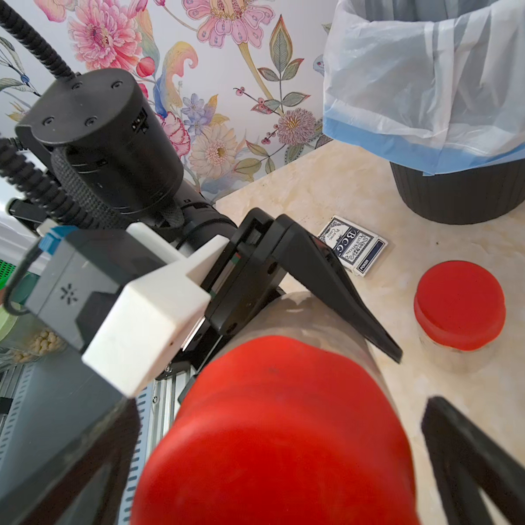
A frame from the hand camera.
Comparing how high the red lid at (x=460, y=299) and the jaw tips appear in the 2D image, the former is higher.
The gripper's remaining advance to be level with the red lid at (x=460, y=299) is 5.8 in.
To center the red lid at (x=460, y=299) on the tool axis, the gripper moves 6.0 in to the right and 2.3 in down.
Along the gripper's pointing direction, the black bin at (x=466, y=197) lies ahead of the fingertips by 11.5 in.
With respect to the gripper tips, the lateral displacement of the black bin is 9.0 in to the right.
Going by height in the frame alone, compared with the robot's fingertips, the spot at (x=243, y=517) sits lower.
